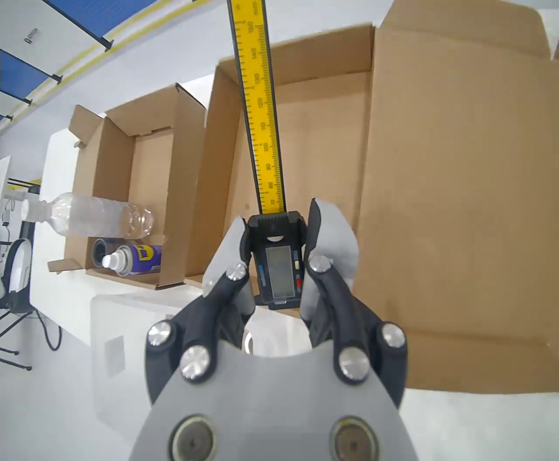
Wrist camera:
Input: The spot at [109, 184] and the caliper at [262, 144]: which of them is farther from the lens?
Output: the spot at [109, 184]
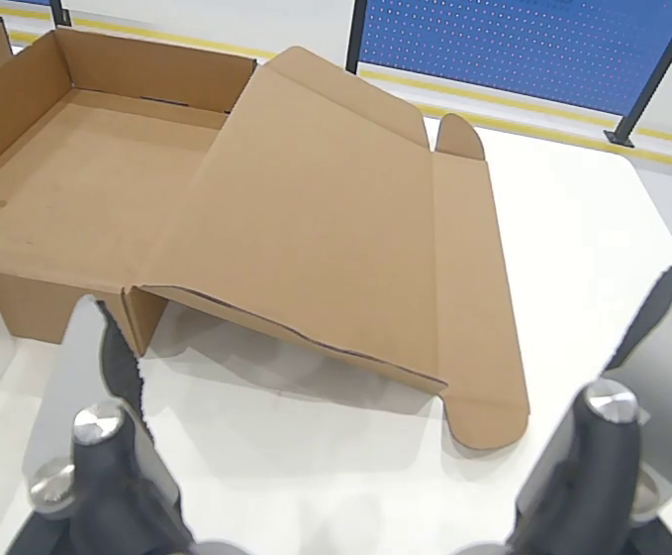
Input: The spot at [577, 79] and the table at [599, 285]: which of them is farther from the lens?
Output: the spot at [577, 79]
